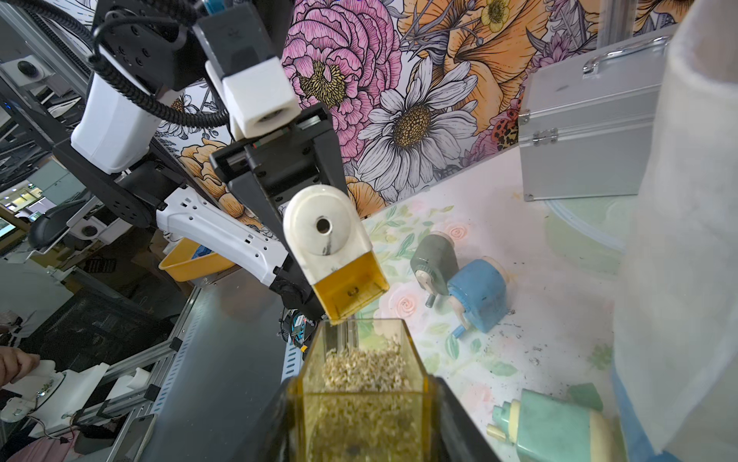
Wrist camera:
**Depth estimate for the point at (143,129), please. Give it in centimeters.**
27.4

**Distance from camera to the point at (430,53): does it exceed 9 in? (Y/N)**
Y

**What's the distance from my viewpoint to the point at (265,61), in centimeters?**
13.6

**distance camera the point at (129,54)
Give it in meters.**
0.192

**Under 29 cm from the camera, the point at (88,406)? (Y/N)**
N

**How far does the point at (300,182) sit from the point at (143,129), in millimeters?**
189

